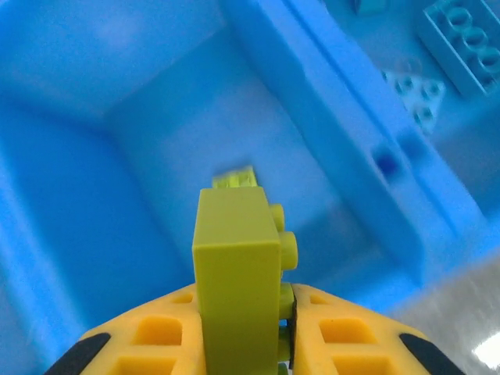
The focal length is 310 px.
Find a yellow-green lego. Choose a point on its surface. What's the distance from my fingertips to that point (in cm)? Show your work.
Where the fingertips would meet: at (254, 299), depth ≈ 9.3 cm
Yellow-green lego: at (237, 258), depth ≈ 6.4 cm
Forward = object depth − fingertip depth = 6.4 − 9.3 = -2.9 cm
Right of the fingertips ≈ -0.4 cm
Down from the fingertips ≈ -2.0 cm
Straight-line distance = √(forward² + right² + down²) = √((-2.9)² + (-0.4)² + (-2.0)²) = 3.5 cm
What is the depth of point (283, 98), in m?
0.216
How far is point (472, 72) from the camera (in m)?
0.193
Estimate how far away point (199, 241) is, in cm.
6.4
